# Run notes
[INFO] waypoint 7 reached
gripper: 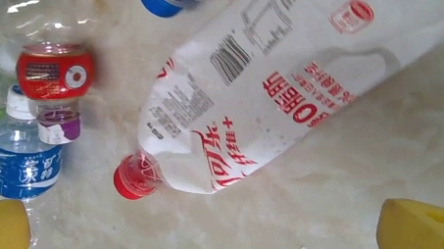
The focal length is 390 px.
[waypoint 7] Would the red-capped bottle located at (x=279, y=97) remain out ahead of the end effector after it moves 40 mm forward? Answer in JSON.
{"estimate": true}
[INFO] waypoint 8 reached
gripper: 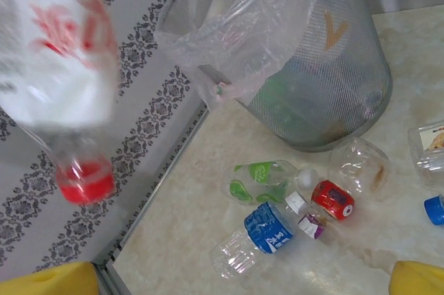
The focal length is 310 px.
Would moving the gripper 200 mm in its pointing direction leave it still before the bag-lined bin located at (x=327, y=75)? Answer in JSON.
{"estimate": true}
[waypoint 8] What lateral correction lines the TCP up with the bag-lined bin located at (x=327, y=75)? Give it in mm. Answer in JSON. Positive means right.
{"right_mm": 106}
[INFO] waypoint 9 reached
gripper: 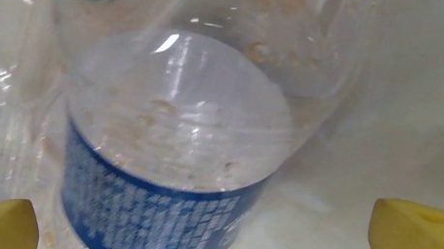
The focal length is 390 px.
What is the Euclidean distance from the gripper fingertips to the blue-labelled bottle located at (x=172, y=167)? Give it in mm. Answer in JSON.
{"estimate_mm": 24}
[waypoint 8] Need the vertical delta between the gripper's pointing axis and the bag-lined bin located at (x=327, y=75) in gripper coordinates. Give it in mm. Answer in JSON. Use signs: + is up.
{"up_mm": 6}
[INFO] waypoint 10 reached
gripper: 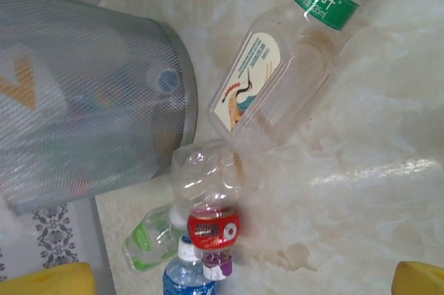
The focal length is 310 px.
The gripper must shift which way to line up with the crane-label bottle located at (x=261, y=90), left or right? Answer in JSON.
{"estimate": "right"}
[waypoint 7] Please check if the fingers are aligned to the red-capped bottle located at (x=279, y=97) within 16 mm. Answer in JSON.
{"estimate": false}
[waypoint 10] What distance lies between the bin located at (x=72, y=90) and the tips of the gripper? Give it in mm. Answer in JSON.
{"estimate_mm": 244}
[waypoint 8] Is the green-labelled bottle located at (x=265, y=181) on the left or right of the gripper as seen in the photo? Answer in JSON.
{"estimate": "right"}
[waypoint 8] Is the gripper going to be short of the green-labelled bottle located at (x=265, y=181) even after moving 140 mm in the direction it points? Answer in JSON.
{"estimate": true}
